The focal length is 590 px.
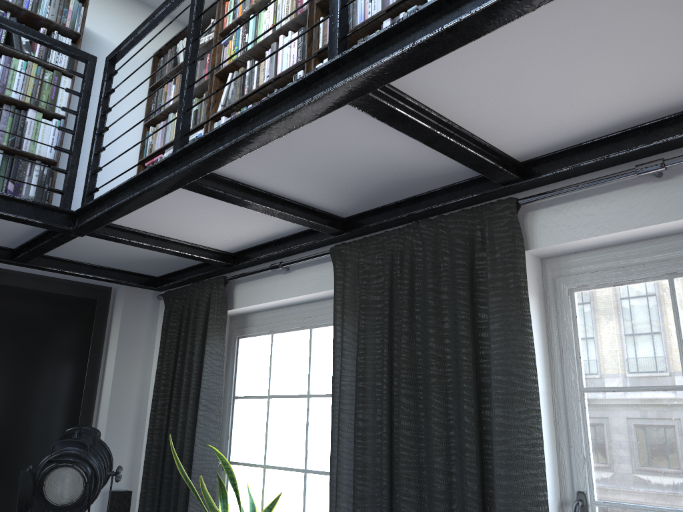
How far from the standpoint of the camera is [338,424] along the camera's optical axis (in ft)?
7.71

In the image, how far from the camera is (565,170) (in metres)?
1.95

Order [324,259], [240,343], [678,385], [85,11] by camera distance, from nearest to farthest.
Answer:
[678,385] → [324,259] → [240,343] → [85,11]

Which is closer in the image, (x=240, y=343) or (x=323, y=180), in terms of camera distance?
(x=323, y=180)

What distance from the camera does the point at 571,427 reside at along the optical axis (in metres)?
1.94

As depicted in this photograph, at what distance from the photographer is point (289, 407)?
118 inches

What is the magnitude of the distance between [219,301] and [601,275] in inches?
79.5

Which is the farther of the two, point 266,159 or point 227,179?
point 227,179

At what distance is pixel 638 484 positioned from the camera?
5.86ft

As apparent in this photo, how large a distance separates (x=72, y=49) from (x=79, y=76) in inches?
5.3

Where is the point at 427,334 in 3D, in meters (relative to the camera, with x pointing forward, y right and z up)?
(2.15, 0.31, -0.37)

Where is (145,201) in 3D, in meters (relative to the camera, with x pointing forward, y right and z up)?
(2.32, -0.77, 0.12)

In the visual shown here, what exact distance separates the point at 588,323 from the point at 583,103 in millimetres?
762

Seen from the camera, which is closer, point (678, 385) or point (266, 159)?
point (678, 385)

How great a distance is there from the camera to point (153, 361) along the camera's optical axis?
12.6 ft

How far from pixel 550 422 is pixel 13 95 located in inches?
125

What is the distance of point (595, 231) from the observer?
6.28ft

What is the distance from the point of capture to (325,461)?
2.74 m

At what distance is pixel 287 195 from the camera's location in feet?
7.99

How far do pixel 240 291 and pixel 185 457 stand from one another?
90 cm

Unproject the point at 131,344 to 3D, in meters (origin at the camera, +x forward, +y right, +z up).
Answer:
(3.76, -1.34, -0.71)

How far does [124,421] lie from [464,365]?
2503mm

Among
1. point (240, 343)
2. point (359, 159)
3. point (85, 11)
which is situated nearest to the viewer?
point (359, 159)
